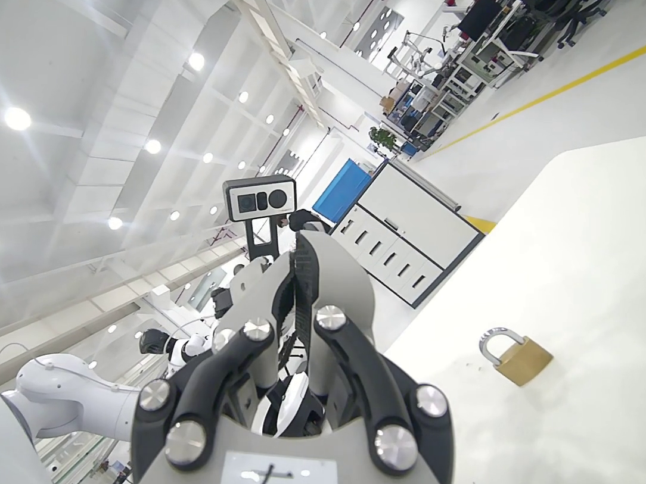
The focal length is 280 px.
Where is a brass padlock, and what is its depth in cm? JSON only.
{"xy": [519, 359], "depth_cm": 26.2}
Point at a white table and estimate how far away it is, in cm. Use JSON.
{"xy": [581, 455], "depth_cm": 18.2}
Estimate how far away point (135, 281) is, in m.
5.346
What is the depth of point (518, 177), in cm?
217.5
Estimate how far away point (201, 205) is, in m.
5.822
